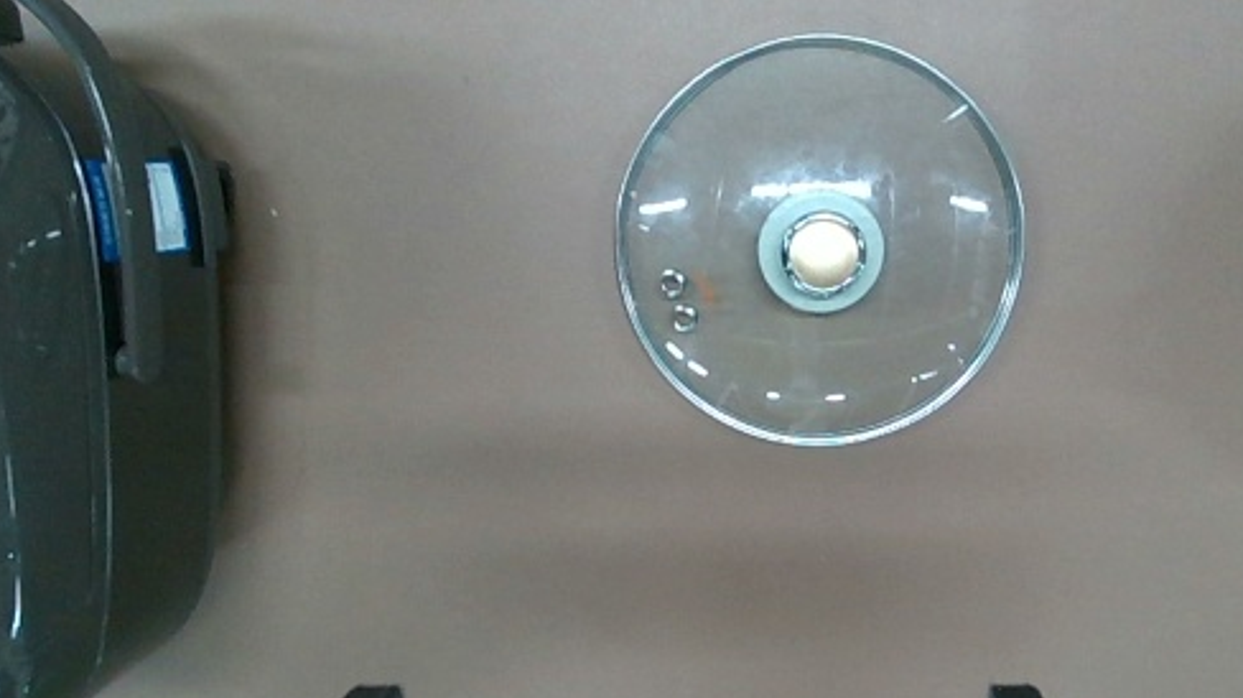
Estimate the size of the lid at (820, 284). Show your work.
Real size: about 23.9 cm
Opposite edges: (820, 36), (820, 444)
Apparent size = 444 - 36 = 408 px
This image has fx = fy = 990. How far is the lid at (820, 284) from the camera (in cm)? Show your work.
Depth = focal length * real size / apparent size = 990 * 23.9 / 408 = 58.0 cm
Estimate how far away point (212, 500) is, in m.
0.552
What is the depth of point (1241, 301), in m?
0.590
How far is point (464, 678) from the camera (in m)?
0.615
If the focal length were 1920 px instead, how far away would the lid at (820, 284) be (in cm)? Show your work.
Depth = focal length * real size / apparent size = 1920 * 23.9 / 408 = 112.5 cm
